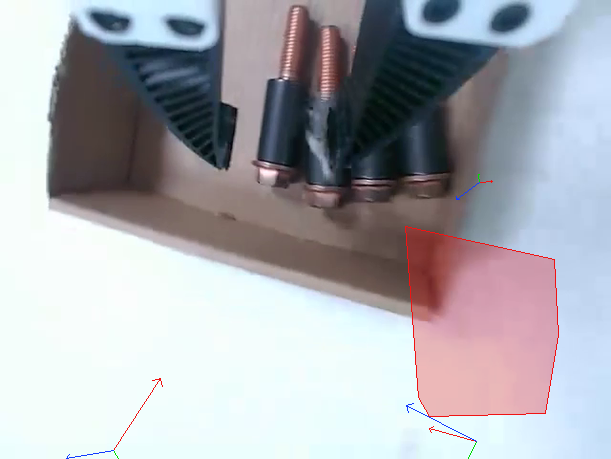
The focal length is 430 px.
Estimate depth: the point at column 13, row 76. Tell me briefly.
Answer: 21.3 cm.
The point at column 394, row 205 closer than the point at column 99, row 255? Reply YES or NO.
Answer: YES
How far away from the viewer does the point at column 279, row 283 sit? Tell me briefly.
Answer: 19.3 cm or so.
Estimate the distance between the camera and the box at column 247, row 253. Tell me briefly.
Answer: Maybe 15.2 cm.
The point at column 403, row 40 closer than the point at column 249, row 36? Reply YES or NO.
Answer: YES
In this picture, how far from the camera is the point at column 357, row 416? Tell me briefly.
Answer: Looks like 18.6 cm.
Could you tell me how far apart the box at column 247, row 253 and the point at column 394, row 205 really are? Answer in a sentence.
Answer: It comes to 6.6 cm.
